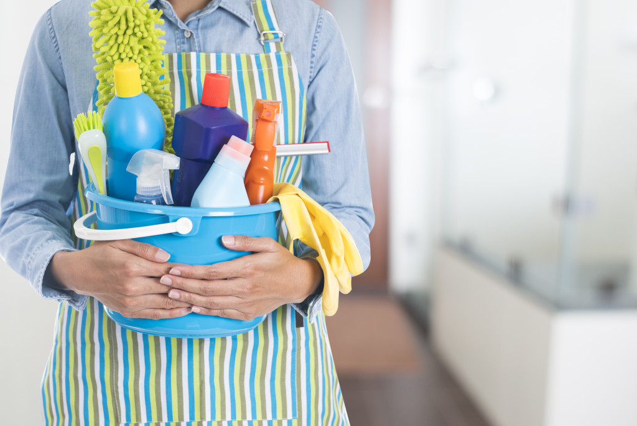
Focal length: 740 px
What's the range from the camera to the cleaning supply at <129, 128>?
Answer:
88.9 cm
What is the distance between the camera and the purple detergent bottle at <203, 136>?
Answer:
89.4 cm
Ranking the white bucket handle grip at <128, 232> and the yellow rubber glove at <320, 240> by distance from the camera, which comes out farther?
Answer:
The yellow rubber glove
